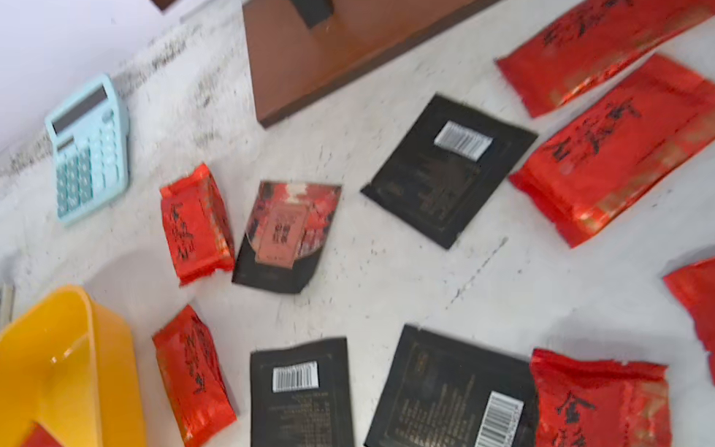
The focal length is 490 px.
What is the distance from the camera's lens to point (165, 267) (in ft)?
1.454

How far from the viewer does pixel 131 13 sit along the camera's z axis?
1.818ft

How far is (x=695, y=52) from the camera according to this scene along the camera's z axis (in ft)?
1.136

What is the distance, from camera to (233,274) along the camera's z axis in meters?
0.406

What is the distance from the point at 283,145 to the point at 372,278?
15.0 centimetres

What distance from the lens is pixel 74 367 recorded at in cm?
43.5

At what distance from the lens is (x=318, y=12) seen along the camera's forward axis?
1.471 ft

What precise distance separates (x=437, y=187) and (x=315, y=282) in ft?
0.345

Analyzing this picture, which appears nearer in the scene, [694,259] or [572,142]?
[694,259]

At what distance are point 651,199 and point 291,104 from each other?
0.258 meters

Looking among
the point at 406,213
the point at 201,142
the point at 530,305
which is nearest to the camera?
the point at 530,305

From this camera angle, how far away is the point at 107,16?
55.0 cm

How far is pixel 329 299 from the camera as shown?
1.204ft

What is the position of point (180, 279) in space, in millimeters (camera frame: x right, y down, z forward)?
(-155, 45, 410)

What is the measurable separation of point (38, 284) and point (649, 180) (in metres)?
0.573

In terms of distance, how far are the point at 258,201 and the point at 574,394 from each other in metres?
0.263

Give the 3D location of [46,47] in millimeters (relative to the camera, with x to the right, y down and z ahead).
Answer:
(-389, -211, 559)

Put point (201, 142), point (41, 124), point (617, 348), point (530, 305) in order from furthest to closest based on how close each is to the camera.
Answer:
1. point (41, 124)
2. point (201, 142)
3. point (530, 305)
4. point (617, 348)

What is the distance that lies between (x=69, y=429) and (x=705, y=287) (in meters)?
0.472

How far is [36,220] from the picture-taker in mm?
567

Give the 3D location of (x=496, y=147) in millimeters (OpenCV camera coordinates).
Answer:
(84, -44, 364)

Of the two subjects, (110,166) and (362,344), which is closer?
(362,344)

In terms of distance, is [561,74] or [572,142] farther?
[561,74]
